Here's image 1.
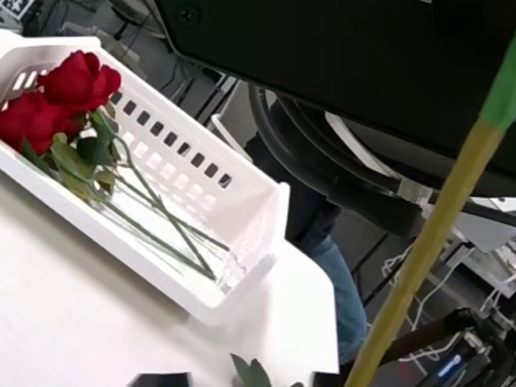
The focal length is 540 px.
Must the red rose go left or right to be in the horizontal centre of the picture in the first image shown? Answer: Right.
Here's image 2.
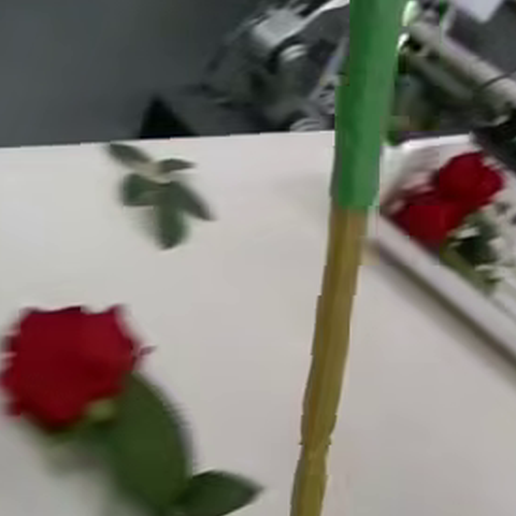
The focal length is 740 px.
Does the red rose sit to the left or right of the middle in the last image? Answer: Left.
